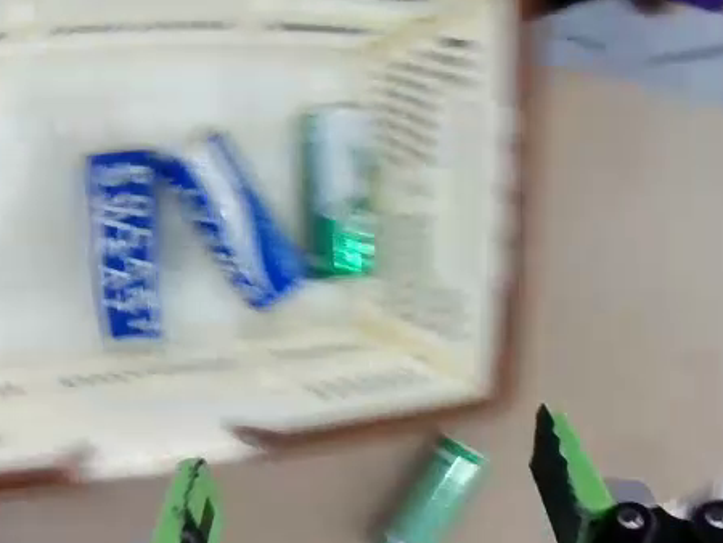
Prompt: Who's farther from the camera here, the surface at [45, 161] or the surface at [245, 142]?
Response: surface at [245, 142]

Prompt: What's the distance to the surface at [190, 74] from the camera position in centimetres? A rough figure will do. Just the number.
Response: 41

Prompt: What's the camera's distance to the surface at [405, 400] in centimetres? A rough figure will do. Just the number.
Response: 31

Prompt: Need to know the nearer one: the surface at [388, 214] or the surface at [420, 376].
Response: surface at [420, 376]

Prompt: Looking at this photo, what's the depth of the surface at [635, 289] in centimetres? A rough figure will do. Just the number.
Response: 64

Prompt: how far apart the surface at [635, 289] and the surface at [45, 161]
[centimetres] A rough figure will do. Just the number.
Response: 62

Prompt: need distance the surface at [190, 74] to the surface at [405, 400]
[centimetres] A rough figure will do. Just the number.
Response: 29

